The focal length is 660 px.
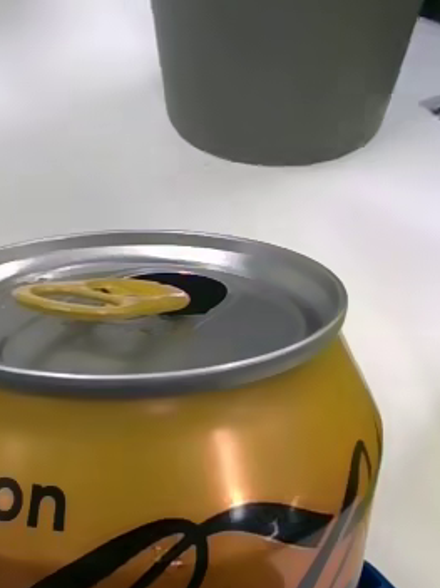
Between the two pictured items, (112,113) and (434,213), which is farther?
(112,113)

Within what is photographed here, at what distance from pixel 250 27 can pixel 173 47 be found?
69 mm

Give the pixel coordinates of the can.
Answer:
(134, 536)

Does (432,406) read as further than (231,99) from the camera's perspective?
No

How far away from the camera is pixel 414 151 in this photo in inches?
18.55

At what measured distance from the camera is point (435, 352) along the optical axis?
1.117 ft

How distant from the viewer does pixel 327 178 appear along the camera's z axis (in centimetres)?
45.1

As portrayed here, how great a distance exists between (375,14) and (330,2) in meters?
0.032

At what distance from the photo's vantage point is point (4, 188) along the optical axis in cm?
44.2

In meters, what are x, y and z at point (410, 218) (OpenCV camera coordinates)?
(0.114, -0.045, 0.418)

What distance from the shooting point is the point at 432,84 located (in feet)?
6.689

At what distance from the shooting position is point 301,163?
460mm

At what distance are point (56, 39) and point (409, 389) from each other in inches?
18.45

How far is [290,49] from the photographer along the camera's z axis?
401mm

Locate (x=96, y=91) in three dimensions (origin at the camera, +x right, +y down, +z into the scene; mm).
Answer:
(-101, -165, 540)

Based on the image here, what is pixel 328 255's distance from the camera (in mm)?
395

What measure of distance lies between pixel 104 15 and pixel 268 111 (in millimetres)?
298

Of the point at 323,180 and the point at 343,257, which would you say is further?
the point at 323,180
